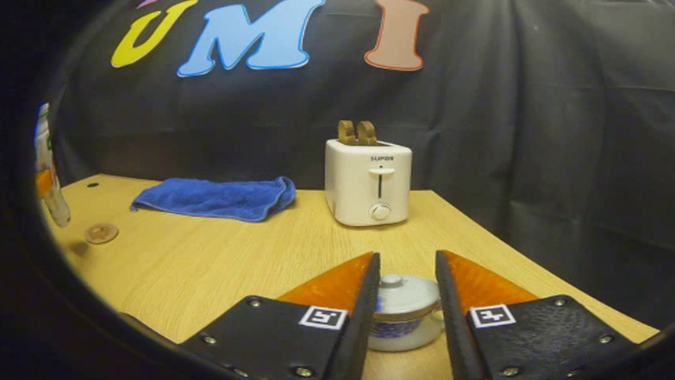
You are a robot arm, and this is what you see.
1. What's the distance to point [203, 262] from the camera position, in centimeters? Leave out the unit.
22.3
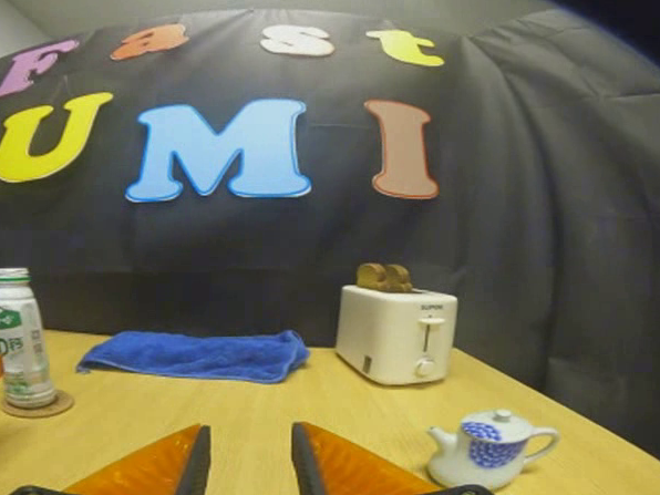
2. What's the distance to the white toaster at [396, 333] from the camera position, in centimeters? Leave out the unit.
41.9
